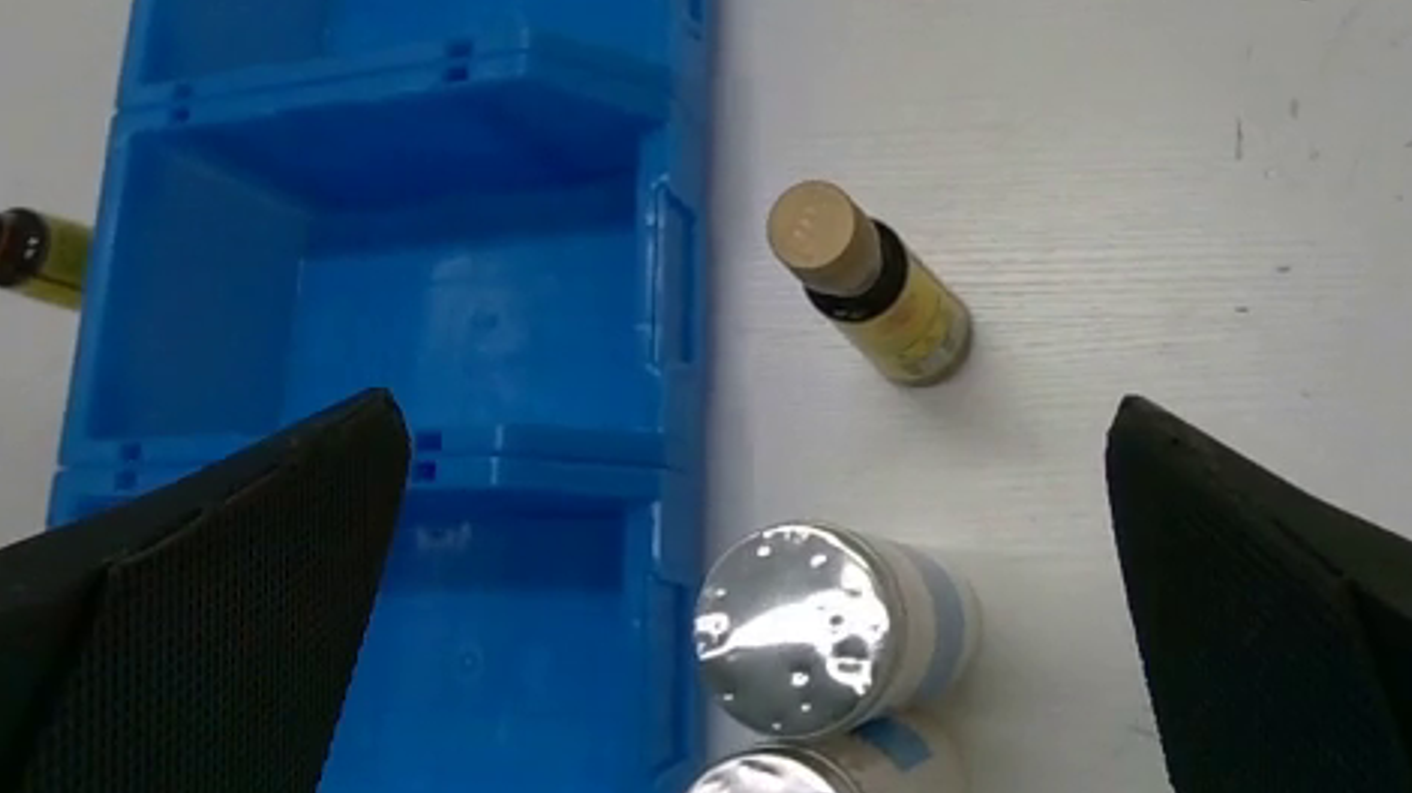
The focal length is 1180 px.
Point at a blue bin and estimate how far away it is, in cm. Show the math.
Location: (413, 130)
Edge pixels: (81, 324), (703, 330)
Size in the image = √((703 - 81)² + (330 - 324)²) = 622 px
Actual size ≈ 25.3 cm
Distance = focal length · actual size / size in the image = 1180 · 25.3 / 622 = 48.0 cm
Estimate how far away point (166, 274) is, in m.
0.51
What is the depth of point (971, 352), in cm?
47.4
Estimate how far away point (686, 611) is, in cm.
45.1
